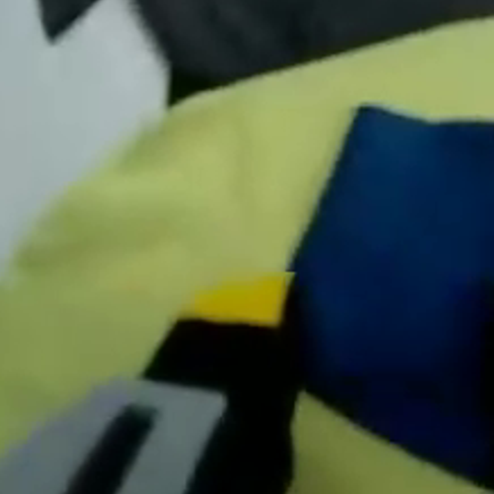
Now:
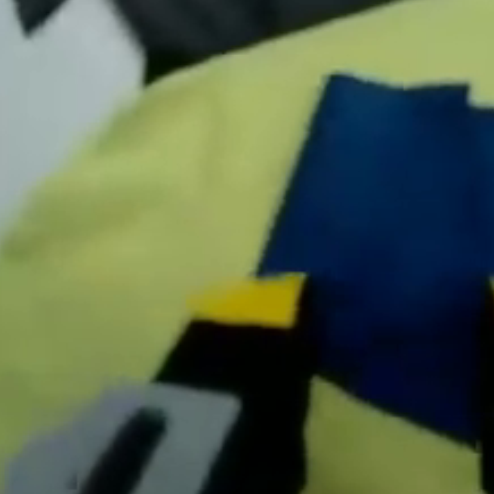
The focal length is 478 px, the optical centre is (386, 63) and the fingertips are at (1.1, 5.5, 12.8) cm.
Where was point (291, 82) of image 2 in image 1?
[319, 110]
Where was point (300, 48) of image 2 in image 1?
[330, 75]
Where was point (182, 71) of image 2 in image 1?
[207, 93]
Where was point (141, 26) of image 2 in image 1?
[167, 41]
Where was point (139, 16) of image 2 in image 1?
[165, 31]
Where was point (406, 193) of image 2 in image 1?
[432, 230]
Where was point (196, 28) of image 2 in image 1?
[223, 47]
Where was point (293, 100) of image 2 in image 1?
[321, 129]
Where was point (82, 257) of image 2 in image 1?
[100, 272]
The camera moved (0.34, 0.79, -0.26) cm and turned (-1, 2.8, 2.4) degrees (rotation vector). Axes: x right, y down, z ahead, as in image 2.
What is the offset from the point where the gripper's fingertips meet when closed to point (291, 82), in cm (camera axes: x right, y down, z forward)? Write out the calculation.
Match in image 1: (319, 110)
Lens distortion: small
Corrected for the turn = (319, 110) rotated by (1, -2.8, -2.4) degrees = (297, 105)
Shift in y = 105 - 82 = 23 px
Pixels from centre = 105 - 63 = 42 px
Depth = (focal length * move down - pixels from centre * move ahead) / shift = (478 * 0.79 - 42 * (-0.26)) / 23 = (377.62 - (-10.92)) / 23 = 388.54 / 23 = 16.9 cm
Right of the camera = (x - centre x) * depth / focal length = (291 - 386) * 16.9 / 478 = -3.4 cm
Down from the camera = (y - centre y) * depth / focal length = (82 - 63) * 16.9 / 478 = 0.7 cm
From the fingertips = (right, down, depth) - fingertips = (-3.4, 0.7, 16.9) - (1.1, 5.5, 12.8) = (-4.5, -4.8, 4.1) cm
Between the fingers? no
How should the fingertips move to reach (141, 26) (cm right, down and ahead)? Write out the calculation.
Match in image 1: (167, 41)
Lens distortion: too large to triangulate
Depth by eye ~ 20.1 cm
Right of the camera ~ -11.4 cm
Down from the camera ~ -1.7 cm
From the fingertips = (right, down, depth) - fingertips = (-11.4, -1.7, 20.1) - (1.1, 5.5, 12.8) = (-12.5, -7.2, 7.3) cm
Between the fingers? no
